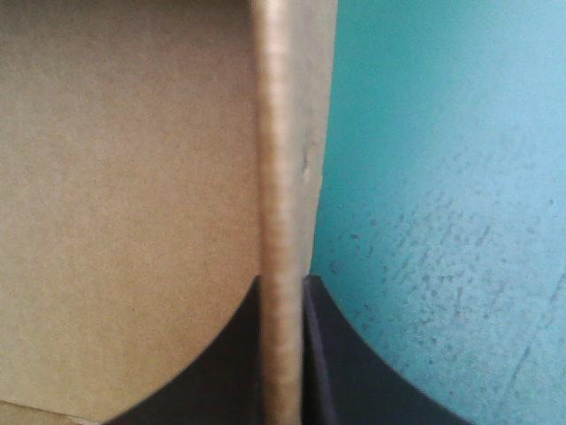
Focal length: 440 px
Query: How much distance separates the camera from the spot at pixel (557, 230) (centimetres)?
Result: 26.6
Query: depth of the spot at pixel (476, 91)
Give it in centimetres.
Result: 31.7
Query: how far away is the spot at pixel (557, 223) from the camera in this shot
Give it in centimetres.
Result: 26.7
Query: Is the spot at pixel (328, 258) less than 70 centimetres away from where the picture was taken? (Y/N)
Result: Y
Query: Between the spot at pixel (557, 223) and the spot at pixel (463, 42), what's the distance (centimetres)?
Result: 15.0
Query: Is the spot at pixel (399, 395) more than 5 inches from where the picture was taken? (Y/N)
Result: N
